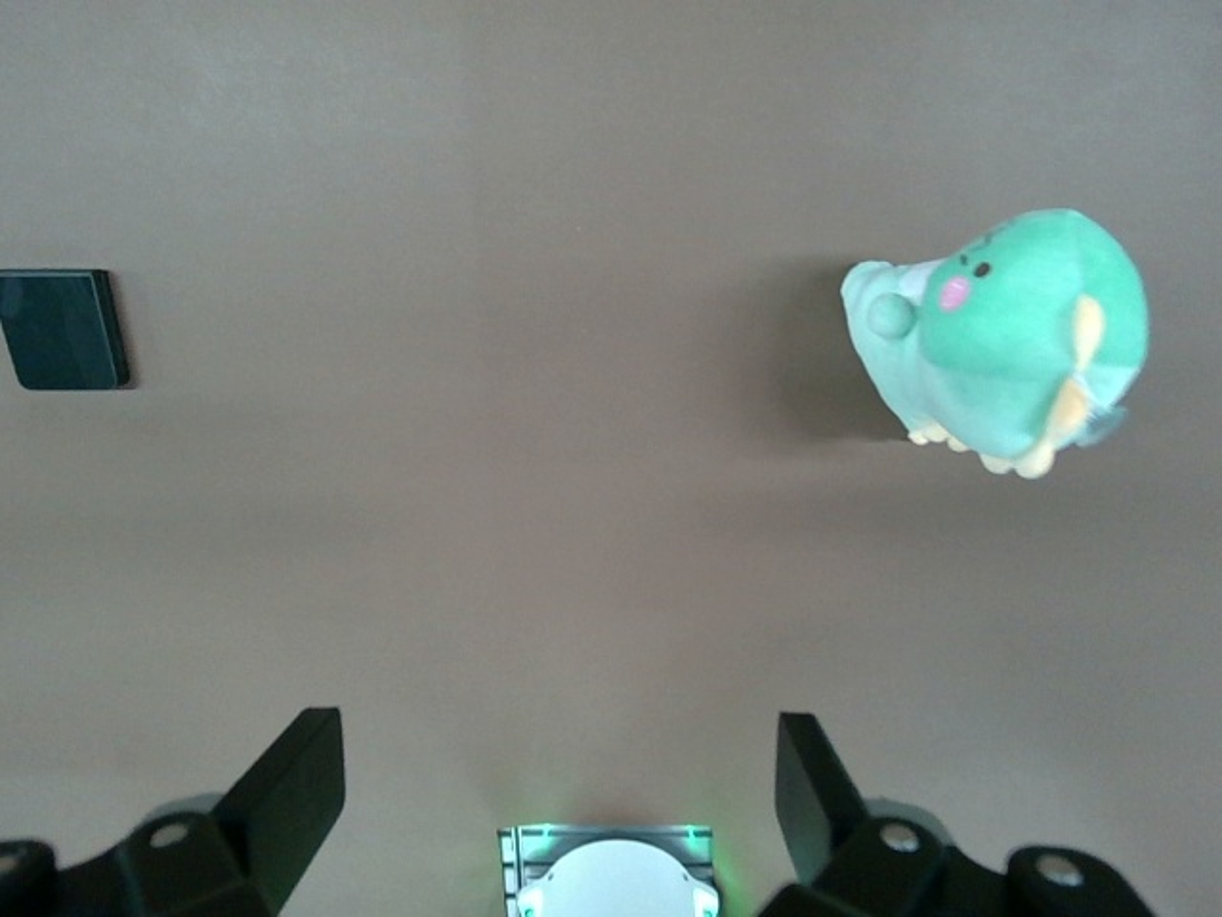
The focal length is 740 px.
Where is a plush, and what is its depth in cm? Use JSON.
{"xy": [1003, 348], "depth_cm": 35.5}
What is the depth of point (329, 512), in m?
0.57
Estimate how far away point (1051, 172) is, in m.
0.49
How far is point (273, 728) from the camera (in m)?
0.65
